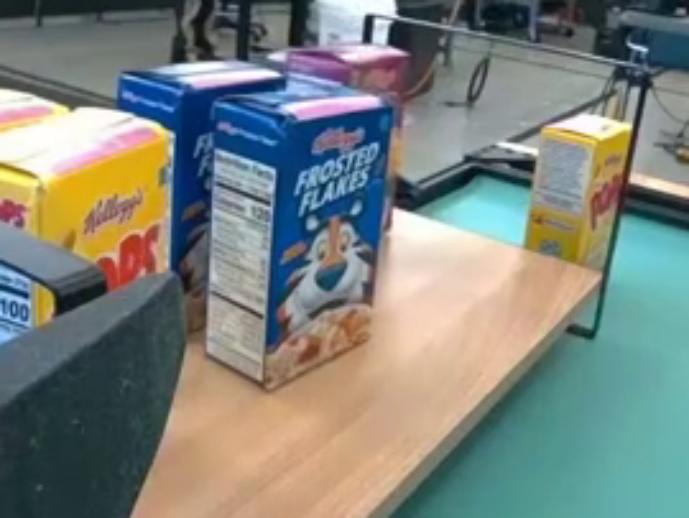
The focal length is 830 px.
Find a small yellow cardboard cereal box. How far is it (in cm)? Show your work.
Pixel: (580, 179)
Edge pixels: (533, 180), (618, 195)
Size in pixels = sqrt((618 - 533)^2 + (195 - 180)^2) = 86 px
Actual size ≈ 6.2 cm
Depth = focal length * actual size / size in pixels = 830 * 6.2 / 86 = 59.8 cm
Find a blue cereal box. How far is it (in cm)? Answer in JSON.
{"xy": [302, 141], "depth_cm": 33.4}
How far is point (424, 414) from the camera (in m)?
0.36
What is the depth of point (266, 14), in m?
4.01
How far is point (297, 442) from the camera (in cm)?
33.1
